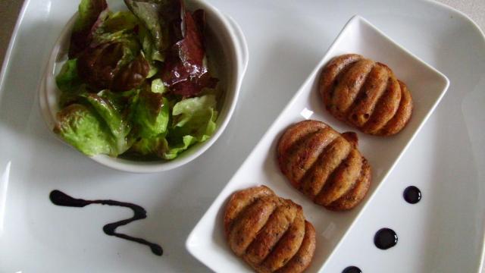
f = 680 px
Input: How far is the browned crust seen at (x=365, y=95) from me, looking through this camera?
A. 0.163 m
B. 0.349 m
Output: B
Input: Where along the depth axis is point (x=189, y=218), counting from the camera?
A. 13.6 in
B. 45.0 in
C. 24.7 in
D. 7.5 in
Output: A
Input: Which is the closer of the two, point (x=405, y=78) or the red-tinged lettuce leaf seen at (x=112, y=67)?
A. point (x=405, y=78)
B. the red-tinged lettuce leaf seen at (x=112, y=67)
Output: B
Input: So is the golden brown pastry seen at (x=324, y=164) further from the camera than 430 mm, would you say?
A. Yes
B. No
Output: B
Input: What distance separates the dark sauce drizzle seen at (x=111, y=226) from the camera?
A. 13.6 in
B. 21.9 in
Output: A
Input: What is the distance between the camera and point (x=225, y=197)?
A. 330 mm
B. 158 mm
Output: A
